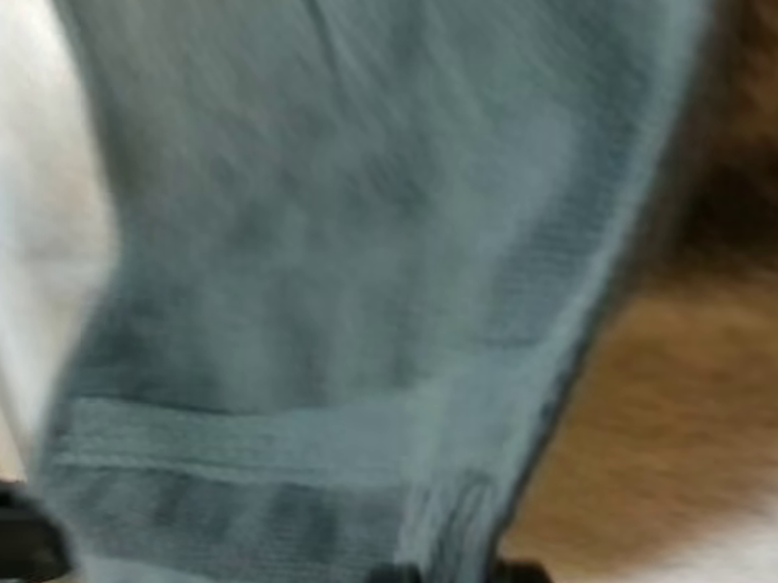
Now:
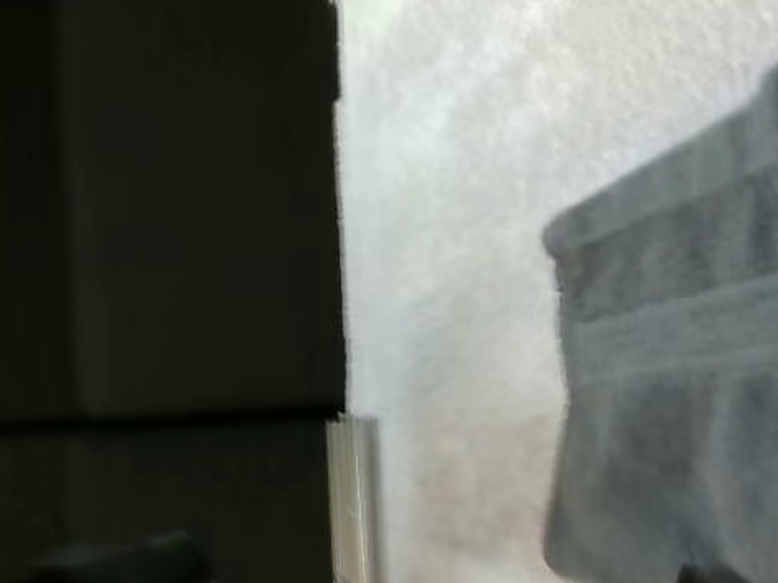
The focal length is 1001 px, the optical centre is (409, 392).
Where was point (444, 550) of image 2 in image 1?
[29, 265]
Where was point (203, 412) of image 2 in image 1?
out of view
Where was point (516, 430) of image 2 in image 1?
[58, 96]
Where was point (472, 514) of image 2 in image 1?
[43, 211]
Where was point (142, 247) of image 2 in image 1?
out of view
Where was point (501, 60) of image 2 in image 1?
out of view
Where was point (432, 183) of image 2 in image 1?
out of view
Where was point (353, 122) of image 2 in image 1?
out of view
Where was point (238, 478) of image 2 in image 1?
out of view
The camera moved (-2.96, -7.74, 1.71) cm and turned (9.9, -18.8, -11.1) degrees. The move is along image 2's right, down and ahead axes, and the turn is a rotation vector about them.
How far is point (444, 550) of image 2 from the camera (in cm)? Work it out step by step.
In image 1: (29, 265)
Lens distortion: small
With the camera's turn undone = (29, 265) rotated by (-9.9, 18.8, 11.1) degrees = (388, 407)
Parallax in y = 407 - 550 = -143 px
Pixels from centre = 407 - 392 = 15 px
Depth = (focal length * move down - pixels from centre * move ahead) / parallax = (1001 * (-7.74) - 15 * 1.71) / (-143) = (-7747.74 - 25.65) / (-143) = -7773.39 / (-143) = 54.4 cm
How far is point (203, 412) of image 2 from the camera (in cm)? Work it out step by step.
In image 1: out of view, so can't triangulate
Depth by eye ~ 121.1 cm
